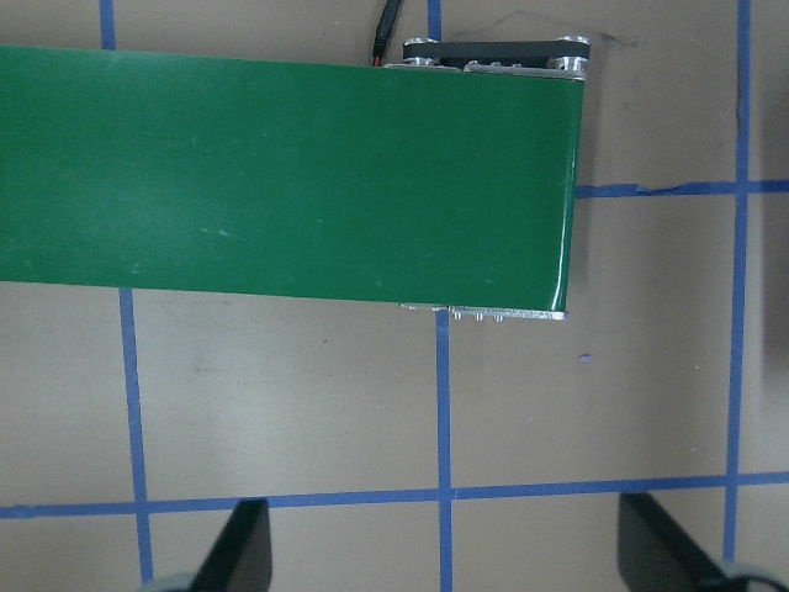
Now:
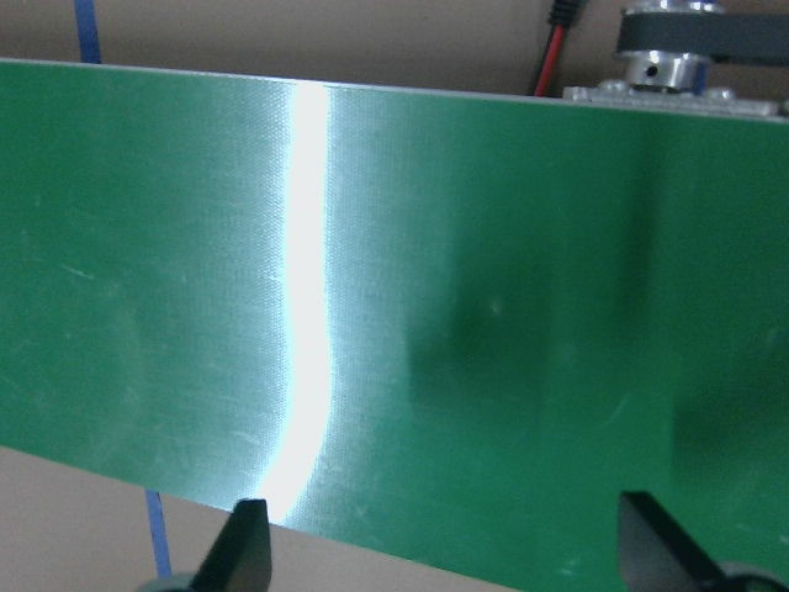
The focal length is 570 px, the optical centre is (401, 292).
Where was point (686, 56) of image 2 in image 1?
[430, 59]
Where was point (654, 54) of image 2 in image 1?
[417, 59]
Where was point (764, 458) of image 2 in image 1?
[482, 214]
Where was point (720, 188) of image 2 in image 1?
[446, 101]
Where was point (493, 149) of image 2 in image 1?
[358, 89]
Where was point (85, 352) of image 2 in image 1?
[135, 213]
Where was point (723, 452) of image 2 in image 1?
[466, 214]
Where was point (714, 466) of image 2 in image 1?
[464, 222]
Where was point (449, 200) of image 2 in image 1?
[340, 112]
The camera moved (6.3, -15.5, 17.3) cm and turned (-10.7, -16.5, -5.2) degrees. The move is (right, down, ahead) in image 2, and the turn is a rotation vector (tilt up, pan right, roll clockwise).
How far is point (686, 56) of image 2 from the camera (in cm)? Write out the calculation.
Match in image 1: (430, 59)
Lens distortion: small
Corrected for the turn = (430, 59) rotated by (10.7, 16.5, 5.2) degrees = (646, -87)
Disparity in y = -87 − 56 = -143 px
Pixels from centre = -87 − 292 = -379 px
Depth = (focal length × move down − pixels from centre × move ahead) ÷ disparity = (570 × (-15.5) − (-379) × 17.3) ÷ (-143) = (-8835 − (-6556.7)) ÷ (-143) = -2278.3 ÷ (-143) = 15.9 cm
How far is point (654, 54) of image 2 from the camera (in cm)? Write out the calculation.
Match in image 1: (417, 59)
Lens distortion: small
Corrected for the turn = (417, 59) rotated by (10.7, 16.5, 5.2) degrees = (630, -86)
Disparity in y = -86 − 54 = -140 px
Pixels from centre = -86 − 292 = -378 px
Depth = (focal length × move down − pixels from centre × move ahead) ÷ disparity = (570 × (-15.5) − (-378) × 17.3) ÷ (-140) = (-8835 − (-6539.4)) ÷ (-140) = -2295.6 ÷ (-140) = 16.4 cm
